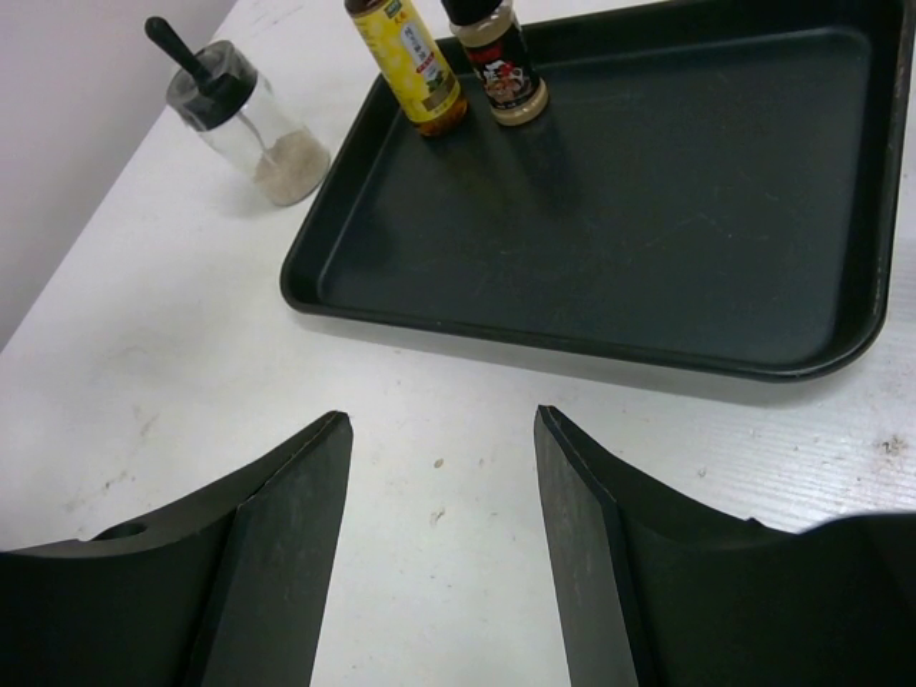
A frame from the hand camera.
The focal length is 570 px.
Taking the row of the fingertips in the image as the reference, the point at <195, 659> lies below it.
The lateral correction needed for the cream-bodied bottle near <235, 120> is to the left.
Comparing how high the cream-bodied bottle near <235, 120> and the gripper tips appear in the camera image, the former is higher.
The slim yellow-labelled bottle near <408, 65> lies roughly 299 mm from the fingertips.
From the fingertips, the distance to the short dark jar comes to 278 mm.
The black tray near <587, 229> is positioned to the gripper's right.
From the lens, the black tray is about 323 mm away.
